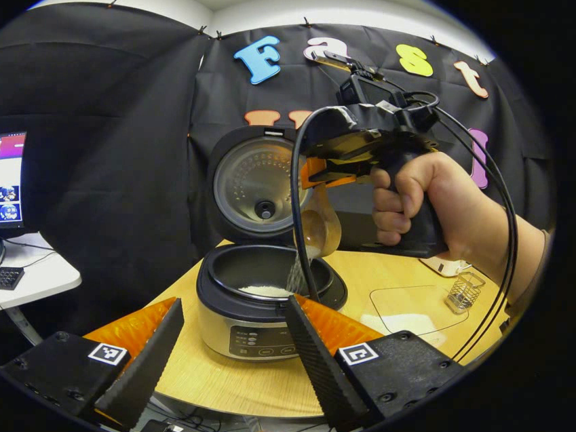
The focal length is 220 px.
Looking at the rice cooker at 252,330 and point 338,342, what sits nearer the lens is point 338,342.
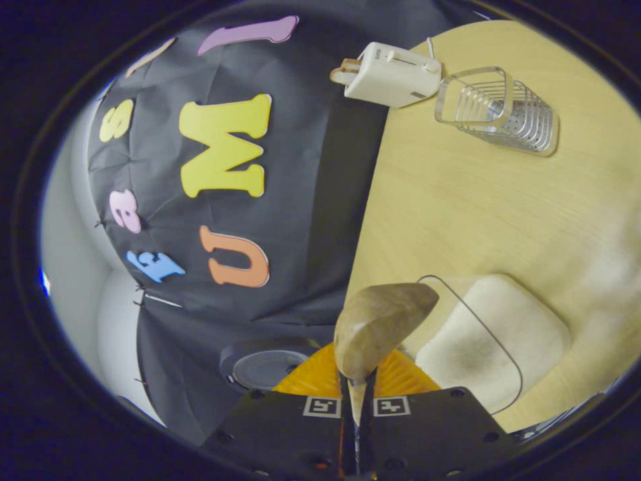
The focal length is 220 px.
Looking at the spoon at 378,328 and point 167,221, what sits nearer the lens is the spoon at 378,328.
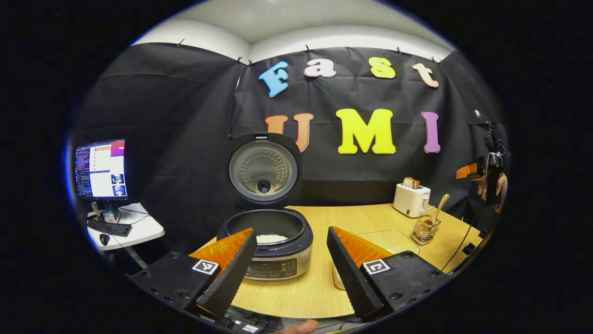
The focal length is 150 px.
Looking at point 199,175 and point 236,263, what sits nearer the lens is point 236,263.
